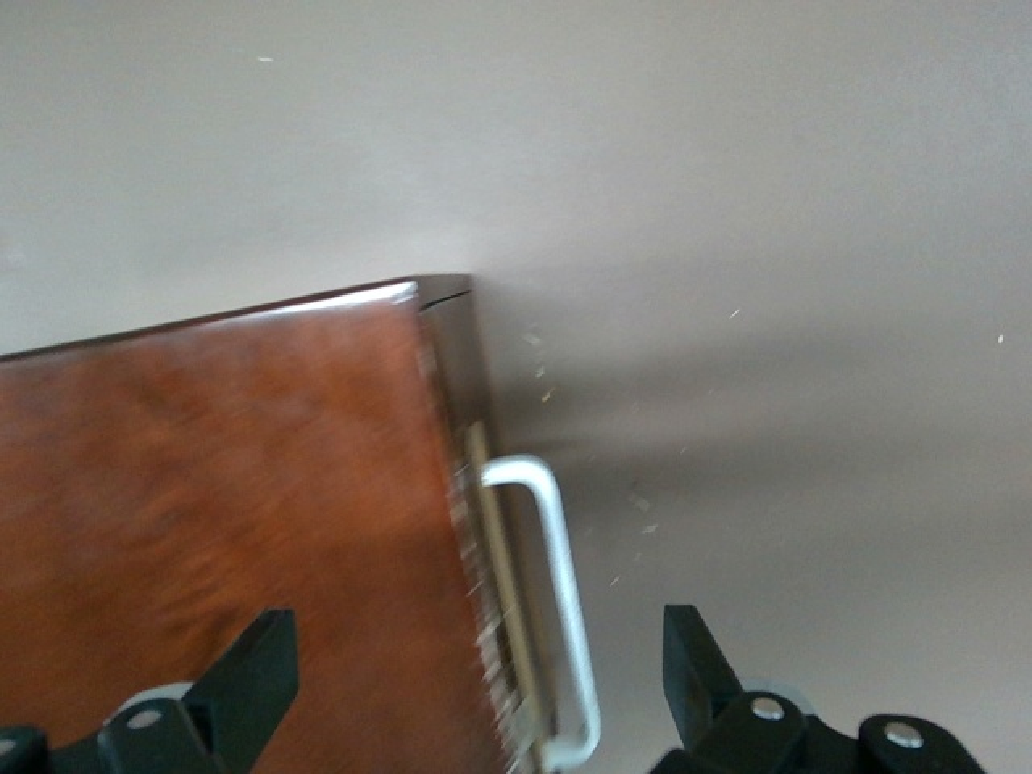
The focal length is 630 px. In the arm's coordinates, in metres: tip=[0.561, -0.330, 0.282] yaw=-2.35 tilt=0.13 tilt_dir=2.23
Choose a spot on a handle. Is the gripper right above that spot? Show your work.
Handle: pixel (565, 750)
Spot straight below the gripper: (503, 467)
Gap right in the image ≈ 0.028 m
Gap up in the image ≈ -0.151 m
Image right, in the arm's axes = (cos(yaw), sin(yaw)) = (cos(-2.35), sin(-2.35)) = (-0.703, -0.711)
Image up, in the arm's axes = (-sin(yaw), cos(yaw)) = (0.711, -0.703)
Move = gap right * image right + gap up * image up = 0.028 * (-0.703, -0.711) + (-0.151) * (0.711, -0.703) = (-0.127, 0.086) m
New position = tip + move = (0.561, -0.330) + (-0.127, 0.086) = (0.434, -0.244) m
Distance to move = sqrt((-0.127)^2 + 0.086^2) = 0.153 m
Lined up (within 0.02 m)? 0.153 >= 0.02, so no
